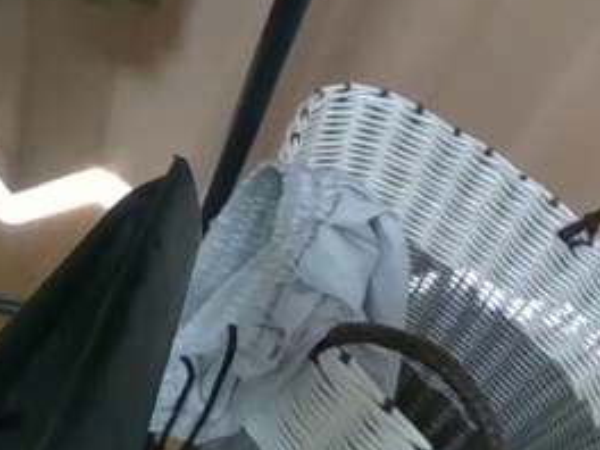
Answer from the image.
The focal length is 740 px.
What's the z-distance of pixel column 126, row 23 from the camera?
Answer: 33.6 inches
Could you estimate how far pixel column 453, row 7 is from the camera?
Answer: 32.7 inches
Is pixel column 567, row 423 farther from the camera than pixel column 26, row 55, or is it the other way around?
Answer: Pixel column 26, row 55
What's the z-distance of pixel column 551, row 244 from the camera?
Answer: 25.3 inches
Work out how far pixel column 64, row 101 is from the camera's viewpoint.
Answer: 37.1 inches
